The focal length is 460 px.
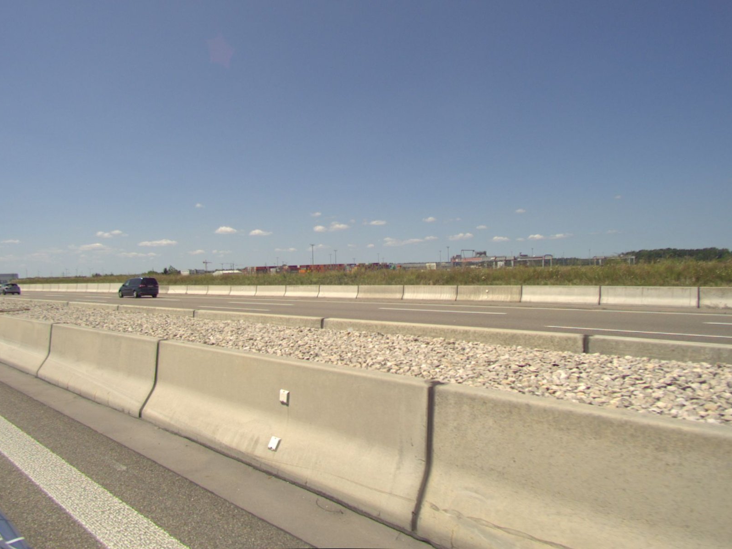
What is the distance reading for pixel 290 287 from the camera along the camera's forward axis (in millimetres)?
33686

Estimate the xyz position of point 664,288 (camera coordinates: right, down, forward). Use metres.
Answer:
(12.38, 0.57, 19.73)

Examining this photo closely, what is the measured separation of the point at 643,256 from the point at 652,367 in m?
23.7

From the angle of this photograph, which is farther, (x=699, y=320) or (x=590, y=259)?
(x=590, y=259)

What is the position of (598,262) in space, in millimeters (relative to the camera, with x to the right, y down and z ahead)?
(12389, -624, 25188)

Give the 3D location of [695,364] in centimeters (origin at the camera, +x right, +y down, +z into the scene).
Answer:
(249, 66, 361)

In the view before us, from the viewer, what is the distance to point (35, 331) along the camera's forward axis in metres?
7.44

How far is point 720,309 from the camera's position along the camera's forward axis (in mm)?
17905

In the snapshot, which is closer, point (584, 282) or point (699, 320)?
point (699, 320)

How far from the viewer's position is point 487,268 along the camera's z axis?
2895 cm

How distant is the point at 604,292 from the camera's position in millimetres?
21075

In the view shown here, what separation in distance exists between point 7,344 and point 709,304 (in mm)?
22713

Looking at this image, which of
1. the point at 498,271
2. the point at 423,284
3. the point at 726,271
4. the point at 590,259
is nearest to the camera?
the point at 726,271

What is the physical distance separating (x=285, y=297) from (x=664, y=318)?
2429 centimetres

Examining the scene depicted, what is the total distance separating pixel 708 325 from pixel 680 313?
5.22 meters

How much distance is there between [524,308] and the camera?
67.5 ft

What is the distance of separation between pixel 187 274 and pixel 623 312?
43.7m

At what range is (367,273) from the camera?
111 ft

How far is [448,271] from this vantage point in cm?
2959

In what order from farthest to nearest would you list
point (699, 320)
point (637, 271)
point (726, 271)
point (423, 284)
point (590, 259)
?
point (423, 284), point (590, 259), point (637, 271), point (726, 271), point (699, 320)

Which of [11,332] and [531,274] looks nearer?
[11,332]

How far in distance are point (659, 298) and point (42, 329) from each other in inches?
849

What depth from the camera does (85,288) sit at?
58.0 metres
